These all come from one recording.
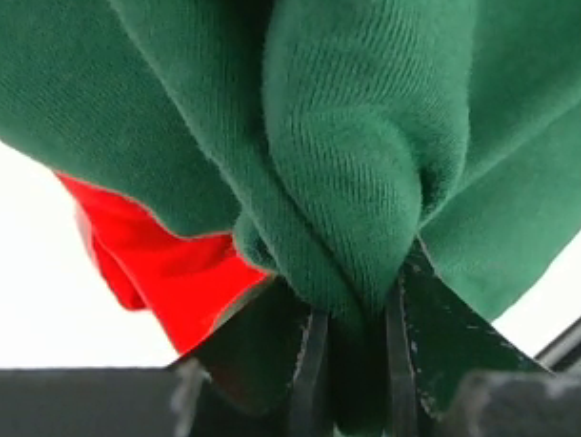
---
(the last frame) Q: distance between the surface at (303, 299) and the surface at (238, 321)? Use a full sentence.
A string stretched from the surface at (303, 299) to the surface at (238, 321) would measure 11 millimetres.
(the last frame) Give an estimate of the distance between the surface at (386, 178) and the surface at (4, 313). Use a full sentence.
A straight line from the surface at (386, 178) to the surface at (4, 313) would be 232 millimetres long.
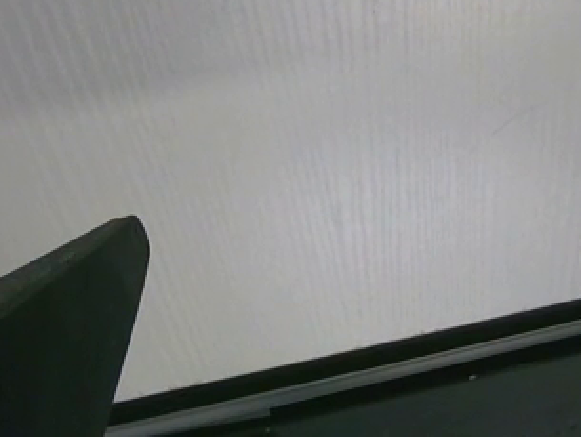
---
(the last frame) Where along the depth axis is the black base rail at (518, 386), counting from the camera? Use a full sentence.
The z-distance from the camera to the black base rail at (518, 386) is 382 millimetres.
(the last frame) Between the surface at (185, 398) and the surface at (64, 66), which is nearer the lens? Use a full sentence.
Of the surface at (64, 66) and the surface at (185, 398), the one in front from the camera's view is the surface at (64, 66).
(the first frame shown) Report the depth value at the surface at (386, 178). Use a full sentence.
The surface at (386, 178) appears at a camera distance of 96 millimetres.
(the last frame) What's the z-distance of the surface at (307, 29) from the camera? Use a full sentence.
From where the picture was taken, the surface at (307, 29) is about 250 millimetres away.
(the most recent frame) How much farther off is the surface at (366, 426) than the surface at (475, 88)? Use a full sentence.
Along the viewing axis, the surface at (366, 426) lies beyond the surface at (475, 88) by 110 millimetres.
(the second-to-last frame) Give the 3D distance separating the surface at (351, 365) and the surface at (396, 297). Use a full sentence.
Between the surface at (351, 365) and the surface at (396, 297), the distance is 12 millimetres.
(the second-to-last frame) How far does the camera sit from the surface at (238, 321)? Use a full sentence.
Seen from the camera, the surface at (238, 321) lies at a depth of 95 millimetres.
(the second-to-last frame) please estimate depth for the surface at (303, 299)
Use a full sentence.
The surface at (303, 299) lies at roughly 102 millimetres from the camera.
